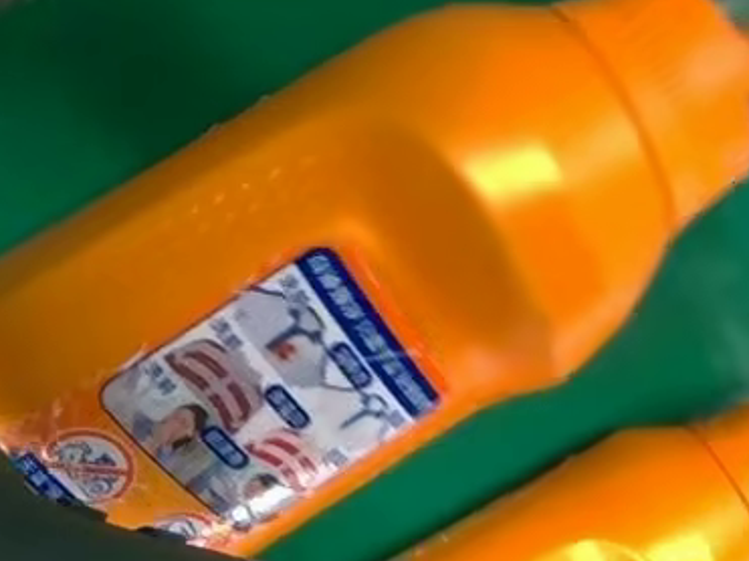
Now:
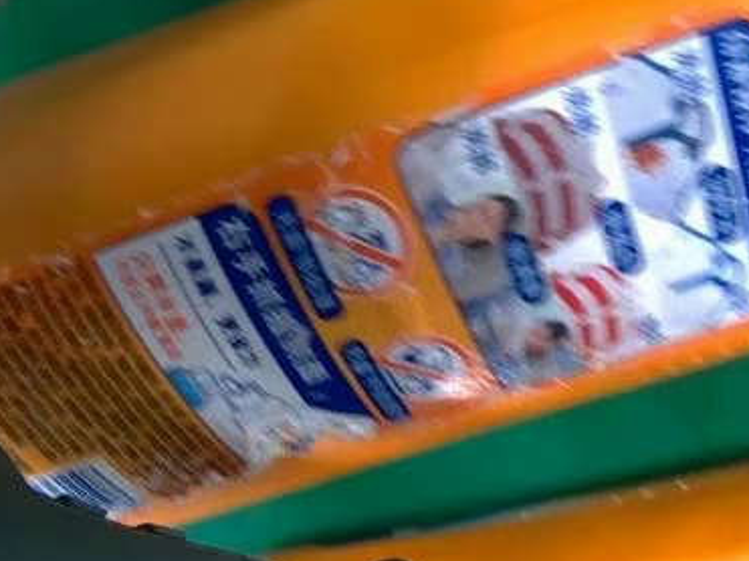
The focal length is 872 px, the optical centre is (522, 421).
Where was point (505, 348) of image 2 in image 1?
[232, 503]
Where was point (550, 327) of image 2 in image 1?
[259, 480]
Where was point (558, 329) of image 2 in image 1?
[266, 479]
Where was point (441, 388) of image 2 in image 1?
[191, 535]
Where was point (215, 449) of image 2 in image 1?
out of view
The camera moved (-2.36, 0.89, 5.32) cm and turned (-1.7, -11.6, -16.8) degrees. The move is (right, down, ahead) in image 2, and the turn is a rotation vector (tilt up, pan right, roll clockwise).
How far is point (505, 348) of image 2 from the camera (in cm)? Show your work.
In image 1: (232, 503)
Lens distortion: small
With the camera's turn undone = (232, 503) rotated by (1.7, 11.6, 16.8) degrees = (409, 416)
Shift in x = 409 - 505 = -96 px
Pixels from centre = 409 - 522 = -113 px
Depth = (focal length * move right - pixels from centre * move ahead) / shift = (872 * (-2.36) - (-113) * 5.32) / (-96) = (-2057.92 - (-601.16)) / (-96) = -1456.76 / (-96) = 15.2 cm
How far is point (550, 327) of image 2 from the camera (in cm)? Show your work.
In image 1: (259, 480)
Lens distortion: small
With the camera's turn undone = (259, 480) rotated by (1.7, 11.6, 16.8) degrees = (439, 402)
Shift in x = 439 - 550 = -111 px
Pixels from centre = 439 - 522 = -83 px
Depth = (focal length * move right - pixels from centre * move ahead) / shift = (872 * (-2.36) - (-83) * 5.32) / (-111) = (-2057.92 - (-441.56)) / (-111) = -1616.36 / (-111) = 14.6 cm
